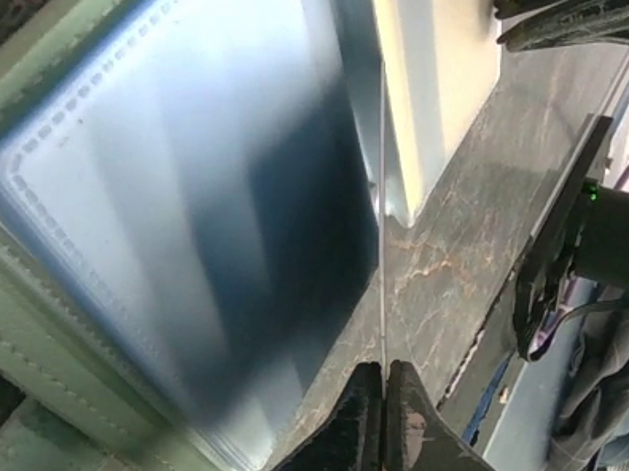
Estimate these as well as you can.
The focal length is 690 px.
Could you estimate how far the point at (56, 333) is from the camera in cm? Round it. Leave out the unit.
9
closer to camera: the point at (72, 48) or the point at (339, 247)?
point at (72, 48)
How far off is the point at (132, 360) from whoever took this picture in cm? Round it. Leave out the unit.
10
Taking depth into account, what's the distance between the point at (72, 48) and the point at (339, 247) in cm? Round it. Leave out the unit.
8
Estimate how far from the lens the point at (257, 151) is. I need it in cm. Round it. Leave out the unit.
11
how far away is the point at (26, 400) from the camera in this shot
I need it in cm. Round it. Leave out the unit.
10
